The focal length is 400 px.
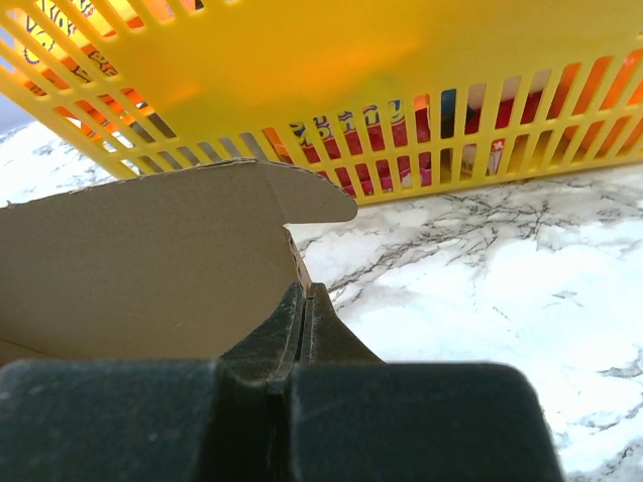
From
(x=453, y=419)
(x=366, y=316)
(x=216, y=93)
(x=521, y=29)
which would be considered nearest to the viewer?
(x=453, y=419)

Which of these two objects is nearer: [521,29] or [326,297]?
[326,297]

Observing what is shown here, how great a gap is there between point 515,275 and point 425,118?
4.77 inches

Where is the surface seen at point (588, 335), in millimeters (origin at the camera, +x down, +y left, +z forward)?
(56, -159, 232)

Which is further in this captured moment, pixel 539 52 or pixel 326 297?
pixel 539 52

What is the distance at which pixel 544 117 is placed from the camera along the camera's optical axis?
23.6 cm

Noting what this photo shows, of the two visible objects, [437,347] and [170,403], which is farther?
[437,347]

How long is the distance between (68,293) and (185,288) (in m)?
0.06

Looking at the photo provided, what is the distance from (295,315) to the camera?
0.363ft

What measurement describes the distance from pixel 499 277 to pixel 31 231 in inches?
10.52

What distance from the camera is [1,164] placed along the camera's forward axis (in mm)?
534

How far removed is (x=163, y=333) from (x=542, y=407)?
0.701ft

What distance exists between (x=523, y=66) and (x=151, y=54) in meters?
0.19

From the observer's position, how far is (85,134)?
24.9 cm

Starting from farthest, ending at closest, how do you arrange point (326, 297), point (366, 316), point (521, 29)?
point (366, 316) > point (521, 29) > point (326, 297)

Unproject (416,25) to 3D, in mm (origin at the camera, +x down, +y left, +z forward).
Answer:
(-101, -44, 184)

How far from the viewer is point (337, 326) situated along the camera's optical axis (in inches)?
4.00

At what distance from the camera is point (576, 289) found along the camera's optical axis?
0.25 m

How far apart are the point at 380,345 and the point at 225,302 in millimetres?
118

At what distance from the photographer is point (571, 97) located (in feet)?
0.73

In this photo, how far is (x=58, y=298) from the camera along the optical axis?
20.0 cm

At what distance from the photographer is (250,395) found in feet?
0.14

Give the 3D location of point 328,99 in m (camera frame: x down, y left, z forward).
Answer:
(-0.080, -0.004, 0.222)
